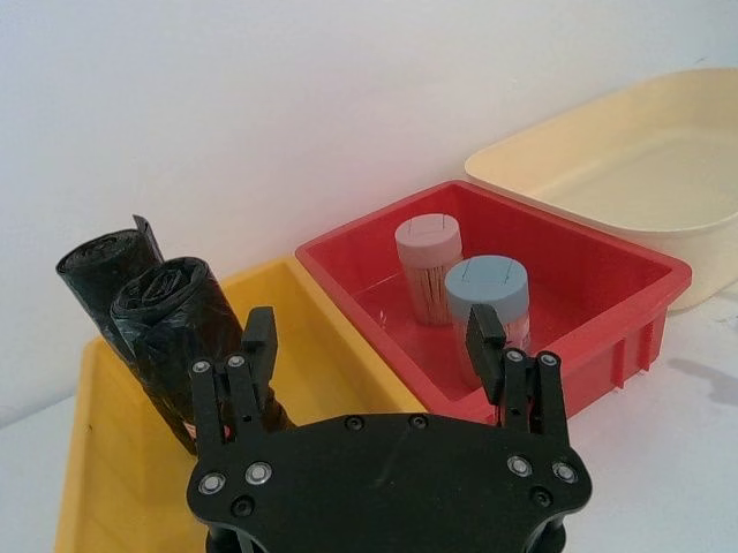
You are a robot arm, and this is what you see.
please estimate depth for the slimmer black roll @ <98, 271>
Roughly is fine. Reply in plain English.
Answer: The slimmer black roll @ <98, 271> is at a depth of 23 cm.
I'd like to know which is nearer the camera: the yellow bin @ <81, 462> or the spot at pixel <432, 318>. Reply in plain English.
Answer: Comparing the yellow bin @ <81, 462> and the spot at pixel <432, 318>, the smaller distance from the camera belongs to the yellow bin @ <81, 462>.
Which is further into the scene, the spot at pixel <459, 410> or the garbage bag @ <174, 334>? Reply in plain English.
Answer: Comparing the spot at pixel <459, 410> with the garbage bag @ <174, 334>, the object at greater depth is the spot at pixel <459, 410>.
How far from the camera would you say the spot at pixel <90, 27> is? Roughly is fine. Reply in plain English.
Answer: The spot at pixel <90, 27> is at a depth of 34 cm.
